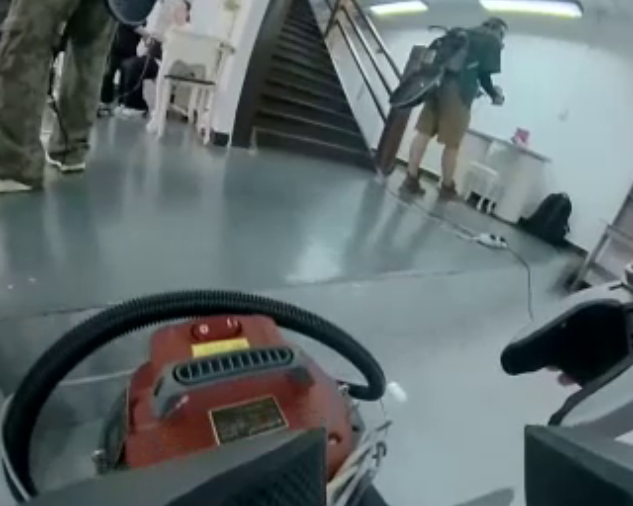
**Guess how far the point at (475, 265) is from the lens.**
1173 mm, roughly.

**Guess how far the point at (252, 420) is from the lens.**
245 mm, roughly.

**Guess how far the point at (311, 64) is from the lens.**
3384 mm, roughly.

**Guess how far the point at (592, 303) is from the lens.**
140 mm, roughly.

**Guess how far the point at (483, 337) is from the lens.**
708 mm, roughly.

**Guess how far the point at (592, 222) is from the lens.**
2025 mm, roughly.

